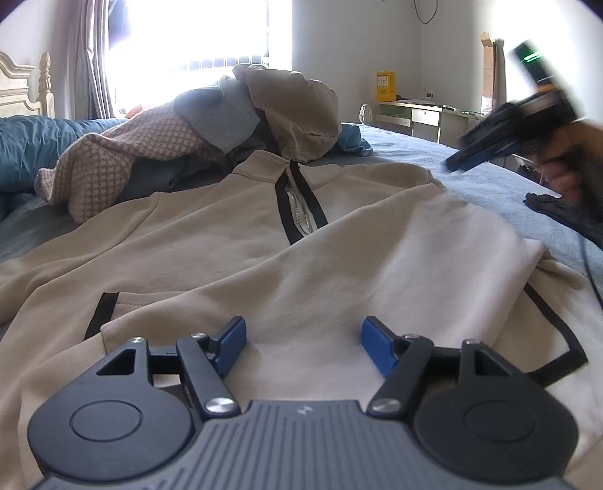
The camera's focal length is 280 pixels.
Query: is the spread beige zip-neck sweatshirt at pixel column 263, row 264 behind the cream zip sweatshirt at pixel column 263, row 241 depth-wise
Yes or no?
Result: No.
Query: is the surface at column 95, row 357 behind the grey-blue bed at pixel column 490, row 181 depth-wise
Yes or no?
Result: No.
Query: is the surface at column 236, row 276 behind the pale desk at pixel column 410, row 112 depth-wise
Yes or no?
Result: No.
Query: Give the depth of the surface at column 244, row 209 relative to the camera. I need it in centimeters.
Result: Looks like 30.1 centimeters.
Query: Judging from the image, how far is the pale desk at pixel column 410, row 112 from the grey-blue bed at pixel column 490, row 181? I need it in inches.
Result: About 62.3 inches apart.
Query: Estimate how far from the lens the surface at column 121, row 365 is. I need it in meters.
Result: About 0.075 meters.
